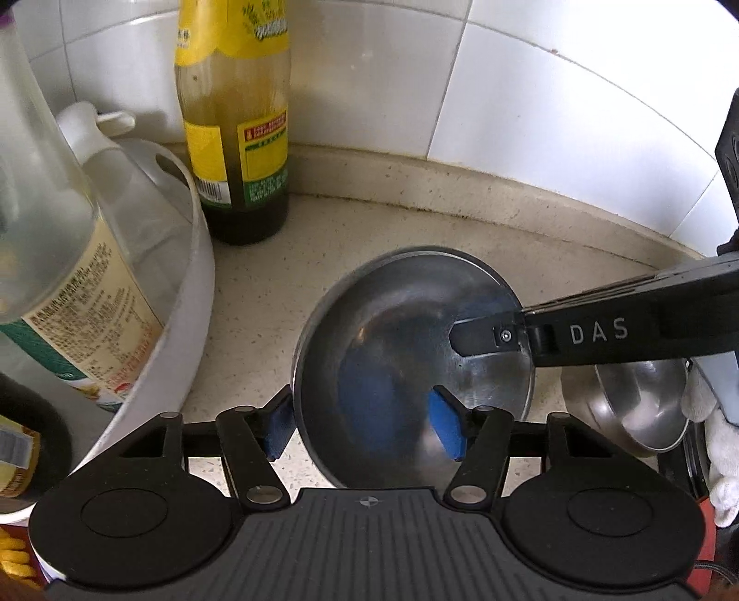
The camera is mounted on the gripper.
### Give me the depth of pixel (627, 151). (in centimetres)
Approx. 22.7 centimetres.

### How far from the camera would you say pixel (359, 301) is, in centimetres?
Approx. 13.3 centimetres.

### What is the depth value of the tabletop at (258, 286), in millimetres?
Approx. 222 millimetres.

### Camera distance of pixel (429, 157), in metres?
Approx. 0.262 metres.

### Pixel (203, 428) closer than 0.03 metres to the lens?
No.

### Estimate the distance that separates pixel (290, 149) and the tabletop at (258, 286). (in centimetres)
Approx. 11.5 centimetres.

